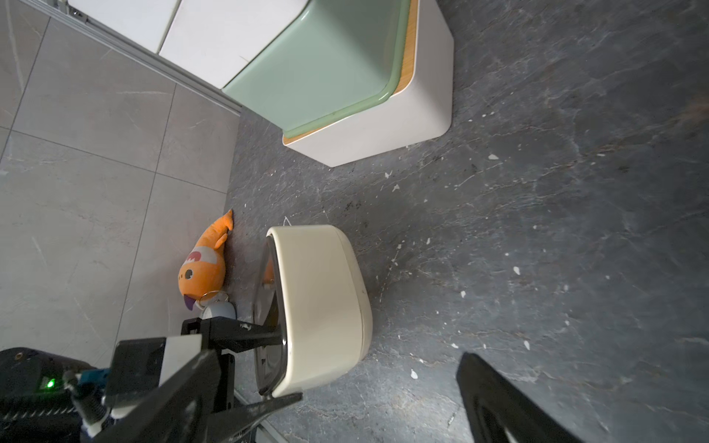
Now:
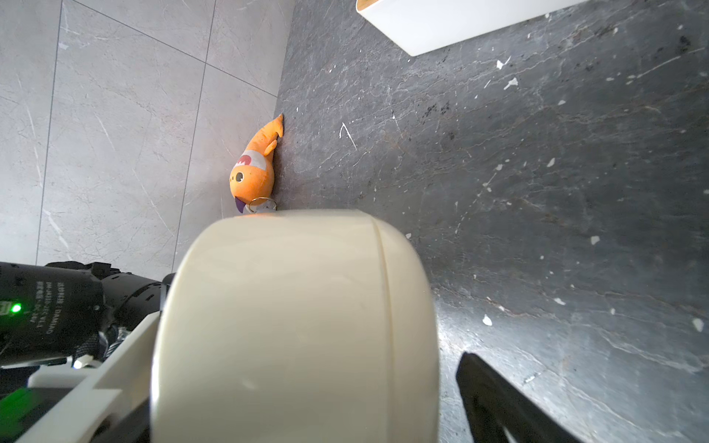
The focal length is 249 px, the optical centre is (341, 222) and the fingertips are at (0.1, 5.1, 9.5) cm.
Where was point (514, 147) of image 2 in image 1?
[405, 231]
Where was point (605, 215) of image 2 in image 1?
[464, 275]
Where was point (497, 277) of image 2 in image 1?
[414, 334]
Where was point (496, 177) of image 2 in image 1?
[398, 254]
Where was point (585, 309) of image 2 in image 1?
[470, 348]
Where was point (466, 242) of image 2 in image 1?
[388, 308]
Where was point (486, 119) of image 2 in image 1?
[386, 212]
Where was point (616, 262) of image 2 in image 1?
[478, 308]
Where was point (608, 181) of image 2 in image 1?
[460, 251]
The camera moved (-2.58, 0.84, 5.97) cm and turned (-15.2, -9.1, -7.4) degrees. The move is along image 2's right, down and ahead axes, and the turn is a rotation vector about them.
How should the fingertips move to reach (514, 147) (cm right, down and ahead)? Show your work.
Match in image 1: (405, 231)
Lens distortion: small
With the camera's turn undone = (405, 231) rotated by (15.2, 9.1, 7.4) degrees = (454, 174)
Disparity in x = 454 - 514 = -60 px
Pixels from centre = 454 - 341 = 113 px
Depth = (focal length · move right - pixels from centre · move ahead) / disparity = (249 · (-2.58) - 113 · 5.97) / (-60) = (-642.42 - 674.61) / (-60) = -1317.03 / (-60) = 22.0 cm
Right of the camera ≈ 15.4 cm
Down from the camera ≈ -6.2 cm
From the fingertips = (right, down, depth) - fingertips = (15.4, -6.2, 22.0) - (0.1, 5.1, 9.5) = (15.3, -11.3, 12.5) cm
Between the fingers? no
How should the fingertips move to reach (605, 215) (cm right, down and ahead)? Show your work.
Match in image 1: (464, 275)
Lens distortion: small
With the camera's turn undone = (464, 275) rotated by (15.2, 9.1, 7.4) degrees = (509, 229)
Disparity in x = 509 - 605 = -96 px
Pixels from centre = 509 - 341 = 168 px
Depth = (focal length · move right - pixels from centre · move ahead) / disparity = (249 · (-2.58) - 168 · 5.97) / (-96) = (-642.42 - 1002.96) / (-96) = -1645.38 / (-96) = 17.1 cm
Right of the camera = (x - centre x) · depth / focal length = (605 - 341) · 17.1 / 249 = 18.1 cm
Down from the camera = (y - centre y) · depth / focal length = (215 - 222) · 17.1 / 249 = -0.5 cm
From the fingertips = (right, down, depth) - fingertips = (18.1, -0.5, 17.1) - (0.1, 5.1, 9.5) = (18.0, -5.6, 7.6) cm
Between the fingers? no
